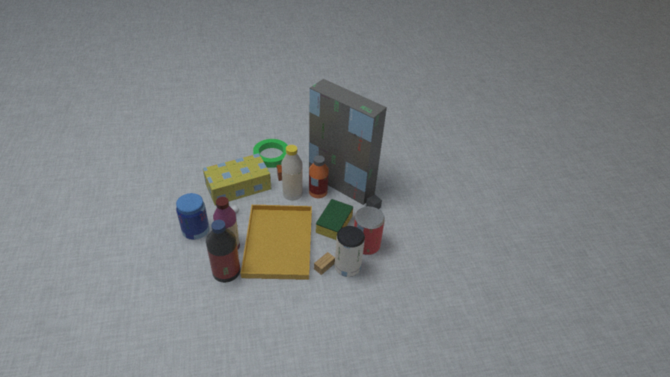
What depth does the camera see the box at (346, 138) at? Report lengths in metres. Round it. Just the number.
1.3
Please verify whether the lens is less than 0.61 m from the bottle at (318, 178).
No.
What's the z-distance of the tray at (277, 242) from the camera? Report lengths in metres. Round it. Just the number.
1.3
From the tray at (277, 242), how far is the box at (346, 138)? Report lengths in metres. Round it. Just the number.
0.3
please estimate depth for the point at (83, 0)
Report lengths in metres. Round it. Just the number.
2.3
Can you measure the point at (83, 0) to the bottle at (318, 178)? Report lengths in metres. Round it. Just the number.
1.6
Let me know the depth of the sponge at (333, 218). Report lengths in metres. Round it. Just the number.
1.3
